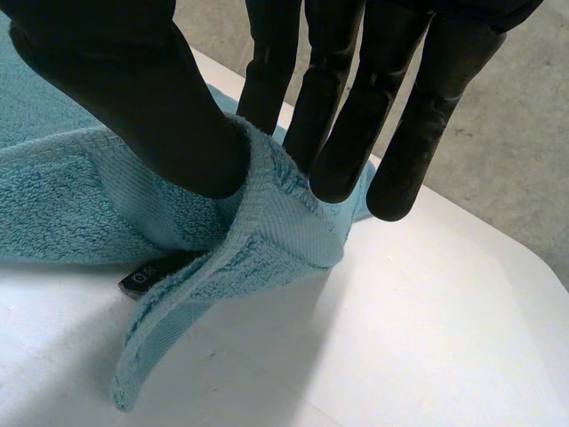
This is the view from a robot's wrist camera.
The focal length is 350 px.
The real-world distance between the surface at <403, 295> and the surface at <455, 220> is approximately 29.7 cm.
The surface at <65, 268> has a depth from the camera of 17.1 cm.
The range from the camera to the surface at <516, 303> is 37.7 cm.
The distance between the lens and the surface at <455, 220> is 53.3 cm.
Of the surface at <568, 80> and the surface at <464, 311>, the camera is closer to the surface at <464, 311>.
